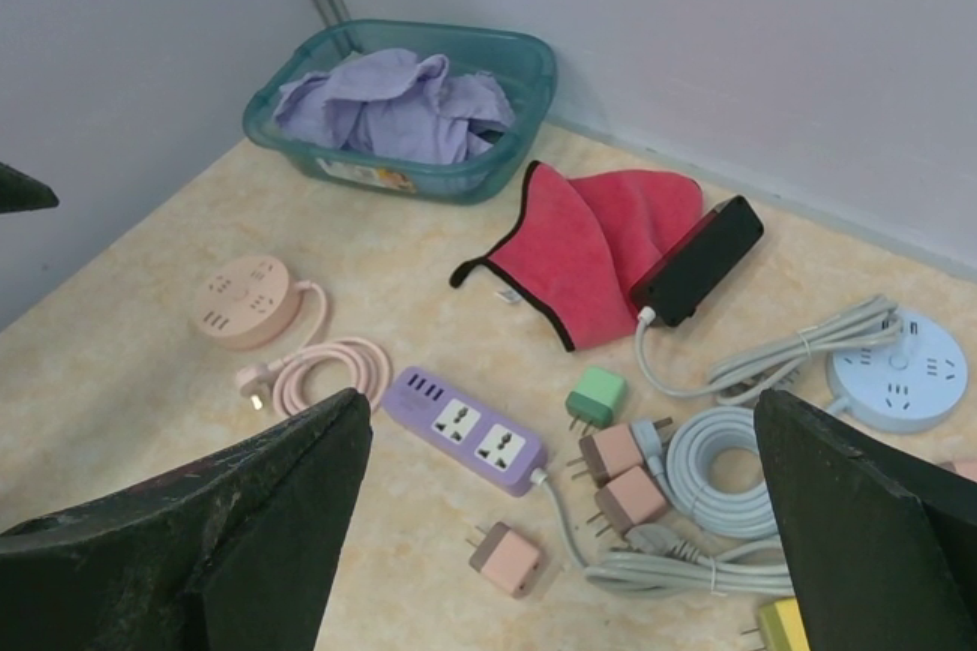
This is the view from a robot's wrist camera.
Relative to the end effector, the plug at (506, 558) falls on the left.
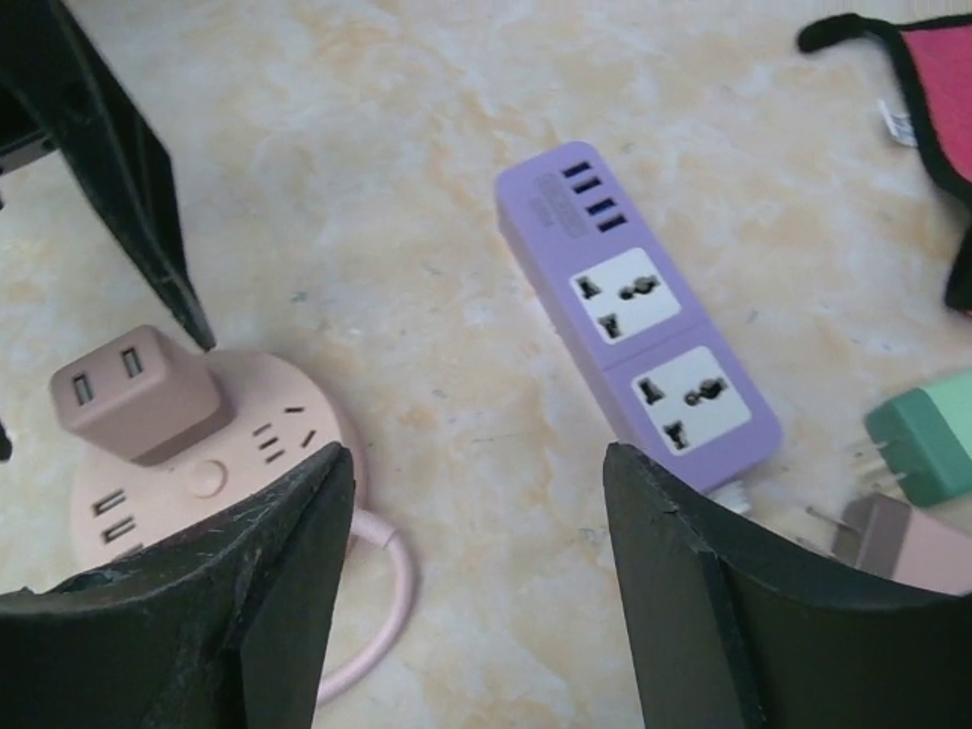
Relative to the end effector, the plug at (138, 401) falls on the left.
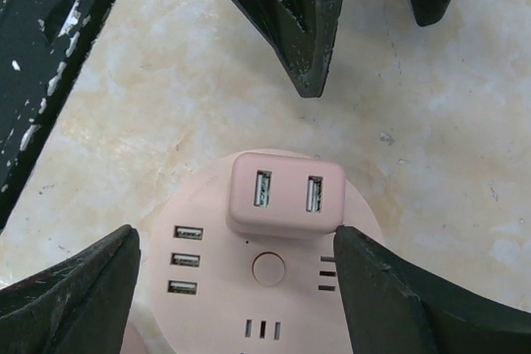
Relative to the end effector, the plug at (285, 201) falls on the right.
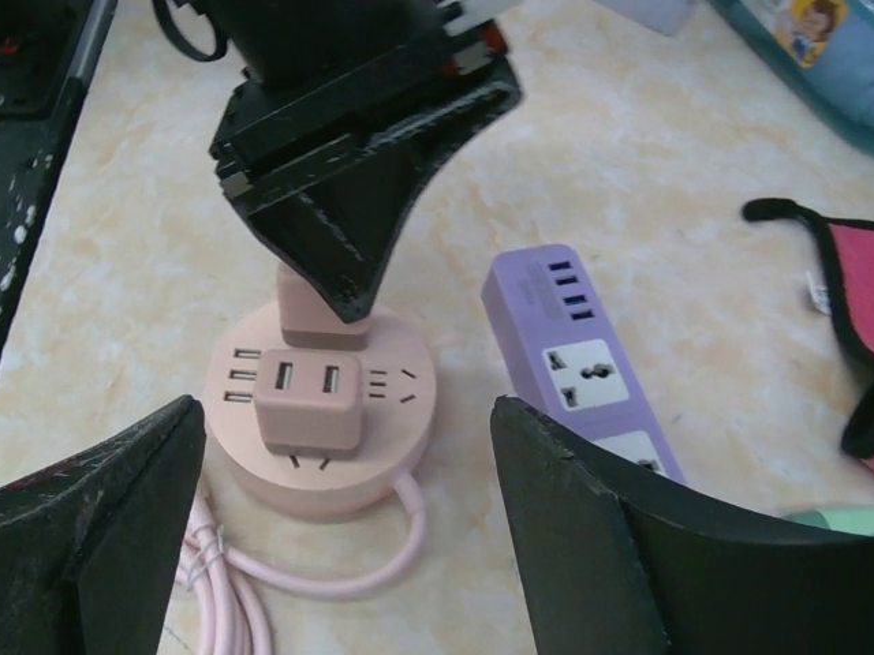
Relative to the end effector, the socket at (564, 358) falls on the right.
